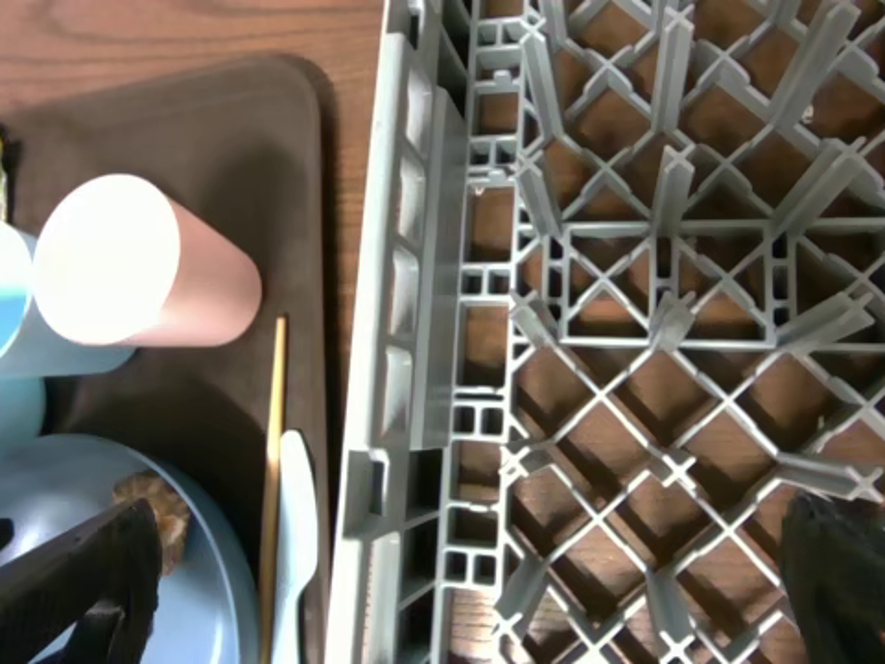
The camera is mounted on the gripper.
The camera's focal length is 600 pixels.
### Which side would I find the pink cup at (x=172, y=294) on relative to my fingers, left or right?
left

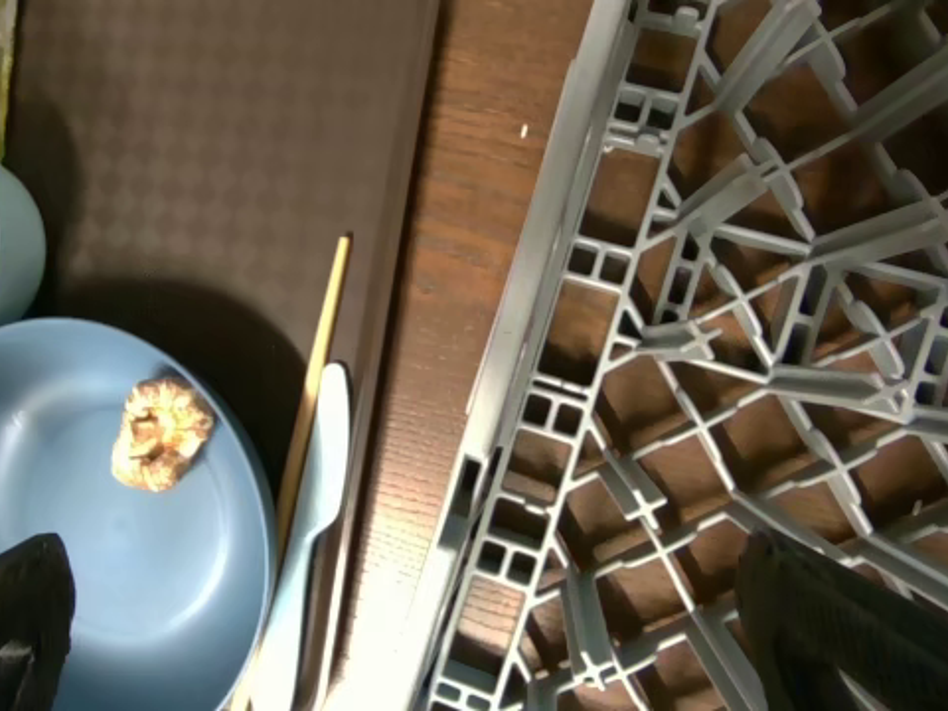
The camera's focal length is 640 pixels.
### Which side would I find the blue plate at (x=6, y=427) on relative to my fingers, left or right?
left

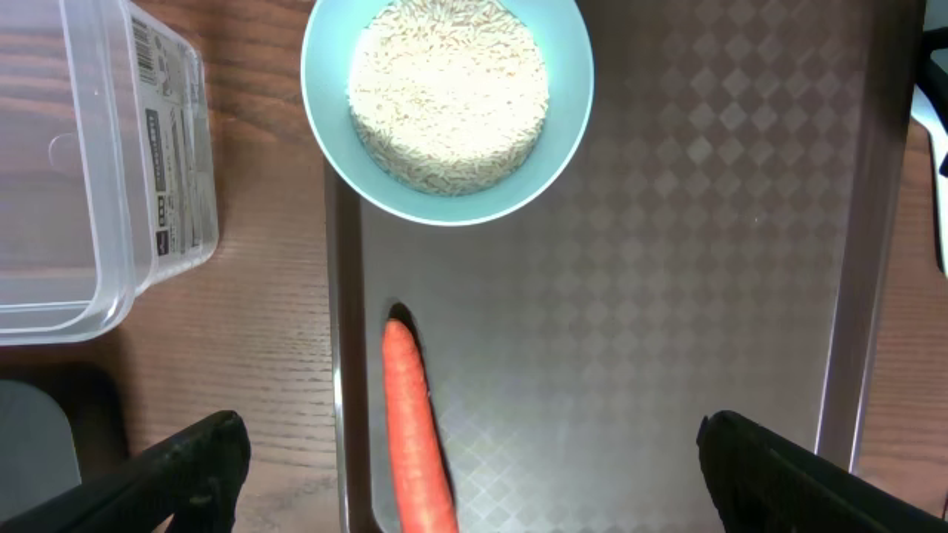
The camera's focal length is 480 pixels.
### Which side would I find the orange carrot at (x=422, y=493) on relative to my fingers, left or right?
left

